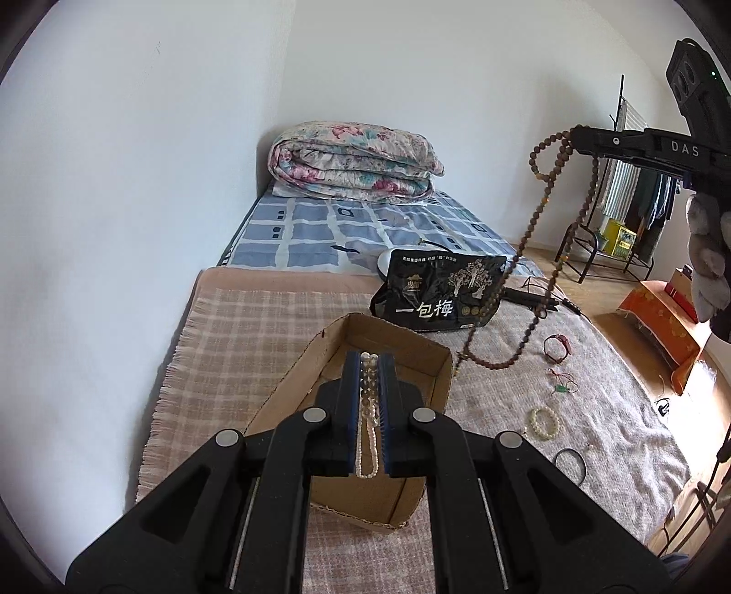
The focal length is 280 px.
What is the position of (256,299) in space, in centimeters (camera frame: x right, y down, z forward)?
(-20.5, 2.2, 49.6)

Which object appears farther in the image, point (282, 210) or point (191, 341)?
point (282, 210)

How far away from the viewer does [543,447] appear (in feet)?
0.990

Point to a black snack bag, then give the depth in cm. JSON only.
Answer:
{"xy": [439, 293], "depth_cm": 46.6}

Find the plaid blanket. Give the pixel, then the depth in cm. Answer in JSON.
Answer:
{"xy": [238, 347], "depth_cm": 39.3}

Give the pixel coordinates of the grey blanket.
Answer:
(608, 411)

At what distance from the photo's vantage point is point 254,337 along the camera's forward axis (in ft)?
1.368

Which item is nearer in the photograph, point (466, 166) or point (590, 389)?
point (590, 389)

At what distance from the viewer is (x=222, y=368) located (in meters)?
0.355

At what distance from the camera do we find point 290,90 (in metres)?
1.211

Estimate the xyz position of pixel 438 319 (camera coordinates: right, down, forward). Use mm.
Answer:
(126, 55, 480)

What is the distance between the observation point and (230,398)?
317 millimetres

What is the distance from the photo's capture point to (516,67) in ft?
4.050

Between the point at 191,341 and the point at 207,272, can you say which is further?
the point at 207,272

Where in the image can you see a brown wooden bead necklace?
[544, 220]

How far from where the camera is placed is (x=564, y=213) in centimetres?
191.7

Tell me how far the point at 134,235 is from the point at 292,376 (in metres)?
0.268

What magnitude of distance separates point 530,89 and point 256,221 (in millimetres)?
1940

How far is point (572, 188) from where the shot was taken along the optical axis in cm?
178.7

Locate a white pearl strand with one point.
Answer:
[368,411]

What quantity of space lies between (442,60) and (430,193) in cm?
91.6

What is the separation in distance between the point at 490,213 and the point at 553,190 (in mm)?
645
